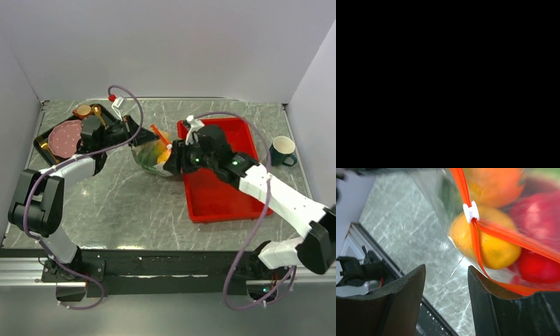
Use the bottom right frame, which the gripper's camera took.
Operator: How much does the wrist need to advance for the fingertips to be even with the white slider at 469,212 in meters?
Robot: 0.014 meters.
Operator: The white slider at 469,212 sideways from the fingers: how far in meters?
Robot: 0.021 meters right.
